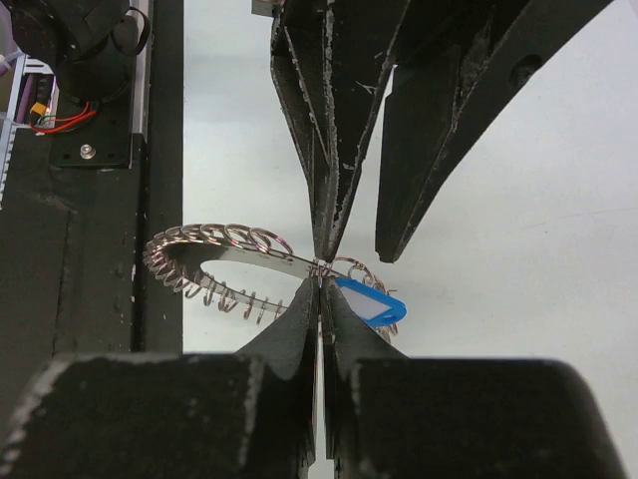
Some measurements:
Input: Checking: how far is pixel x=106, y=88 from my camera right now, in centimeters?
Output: 39.0
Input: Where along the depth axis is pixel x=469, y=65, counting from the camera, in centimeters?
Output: 10.9
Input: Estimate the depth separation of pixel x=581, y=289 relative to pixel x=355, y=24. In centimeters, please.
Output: 33.4
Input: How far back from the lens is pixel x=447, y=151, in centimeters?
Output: 12.1
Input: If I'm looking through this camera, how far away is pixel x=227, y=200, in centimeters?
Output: 40.0
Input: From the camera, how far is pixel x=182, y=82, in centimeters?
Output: 44.6
